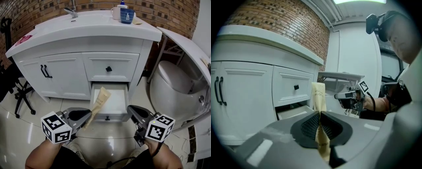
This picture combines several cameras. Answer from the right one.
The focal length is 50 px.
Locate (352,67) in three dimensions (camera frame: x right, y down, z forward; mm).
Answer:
(802, -405, 981)

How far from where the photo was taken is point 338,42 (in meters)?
1.123

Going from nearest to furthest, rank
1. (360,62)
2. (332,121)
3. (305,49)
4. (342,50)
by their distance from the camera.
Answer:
(332,121), (305,49), (360,62), (342,50)

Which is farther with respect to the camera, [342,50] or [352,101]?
[342,50]

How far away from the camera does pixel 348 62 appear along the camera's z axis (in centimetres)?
102.0

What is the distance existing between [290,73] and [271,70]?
101mm

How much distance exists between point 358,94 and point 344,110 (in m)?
0.596

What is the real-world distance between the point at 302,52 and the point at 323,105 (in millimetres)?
302

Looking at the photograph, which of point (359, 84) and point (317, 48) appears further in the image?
point (317, 48)

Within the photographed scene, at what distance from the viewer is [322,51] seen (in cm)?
113.6

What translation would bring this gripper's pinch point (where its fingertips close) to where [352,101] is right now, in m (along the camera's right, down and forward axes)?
(0.190, 0.040, 0.130)

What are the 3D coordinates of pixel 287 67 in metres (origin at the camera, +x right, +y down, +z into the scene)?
(-0.173, -0.100, 0.249)

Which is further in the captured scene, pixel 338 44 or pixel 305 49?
pixel 338 44

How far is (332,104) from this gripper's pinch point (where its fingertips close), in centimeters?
63.9

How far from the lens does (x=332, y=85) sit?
1.201m

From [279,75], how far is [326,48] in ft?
4.944

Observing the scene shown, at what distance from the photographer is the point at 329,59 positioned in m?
1.275

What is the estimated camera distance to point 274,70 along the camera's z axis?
0.648 feet

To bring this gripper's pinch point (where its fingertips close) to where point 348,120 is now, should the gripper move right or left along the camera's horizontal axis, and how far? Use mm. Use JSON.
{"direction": "right", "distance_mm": 37}

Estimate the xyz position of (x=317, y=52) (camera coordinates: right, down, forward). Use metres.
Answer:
(0.003, -0.742, 1.024)

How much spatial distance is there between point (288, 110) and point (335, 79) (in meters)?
1.106

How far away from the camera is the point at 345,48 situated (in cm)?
102.5

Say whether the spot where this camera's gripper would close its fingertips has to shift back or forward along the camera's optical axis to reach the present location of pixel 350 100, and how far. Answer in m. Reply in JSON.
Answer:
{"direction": "forward", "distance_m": 0.130}

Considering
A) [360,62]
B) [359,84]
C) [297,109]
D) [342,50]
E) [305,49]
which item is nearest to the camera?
[359,84]

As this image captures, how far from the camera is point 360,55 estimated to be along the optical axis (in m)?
0.853

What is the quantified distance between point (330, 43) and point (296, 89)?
1715 millimetres

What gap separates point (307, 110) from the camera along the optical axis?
1.404 ft
